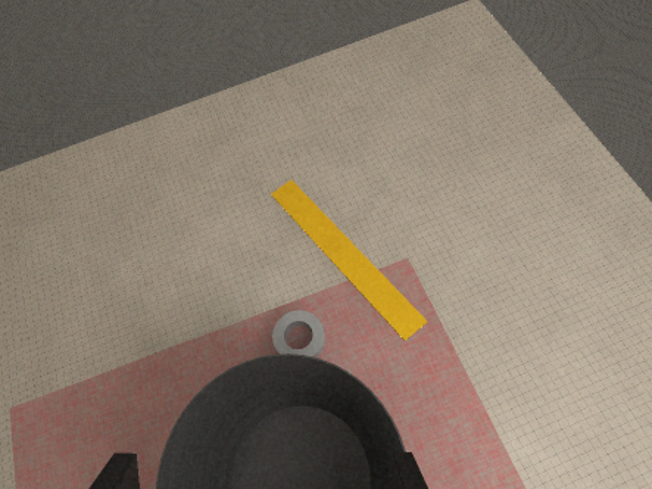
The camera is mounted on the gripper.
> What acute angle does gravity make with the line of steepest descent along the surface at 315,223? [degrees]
90
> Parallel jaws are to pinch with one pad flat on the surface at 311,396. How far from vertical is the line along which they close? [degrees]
69
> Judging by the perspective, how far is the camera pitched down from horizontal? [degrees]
63
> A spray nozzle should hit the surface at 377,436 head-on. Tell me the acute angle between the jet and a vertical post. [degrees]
75
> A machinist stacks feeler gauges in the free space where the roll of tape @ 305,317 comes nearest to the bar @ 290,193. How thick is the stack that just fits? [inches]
2.4
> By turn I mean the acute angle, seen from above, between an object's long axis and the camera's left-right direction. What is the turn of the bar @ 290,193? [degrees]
51
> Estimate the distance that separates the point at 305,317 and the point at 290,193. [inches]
6.9
